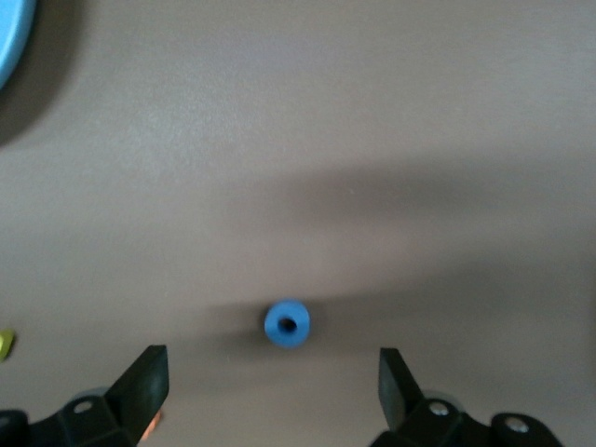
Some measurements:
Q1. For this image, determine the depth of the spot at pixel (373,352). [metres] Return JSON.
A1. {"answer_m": 0.209}

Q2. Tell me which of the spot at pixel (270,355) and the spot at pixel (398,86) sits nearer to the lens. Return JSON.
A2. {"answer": "spot at pixel (398,86)"}

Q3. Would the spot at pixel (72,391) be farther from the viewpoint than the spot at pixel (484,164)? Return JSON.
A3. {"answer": true}

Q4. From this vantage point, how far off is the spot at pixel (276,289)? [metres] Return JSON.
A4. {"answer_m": 0.204}

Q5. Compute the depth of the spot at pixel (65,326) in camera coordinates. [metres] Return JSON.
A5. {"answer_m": 0.213}

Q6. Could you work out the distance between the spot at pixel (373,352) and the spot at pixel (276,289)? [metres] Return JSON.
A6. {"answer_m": 0.068}

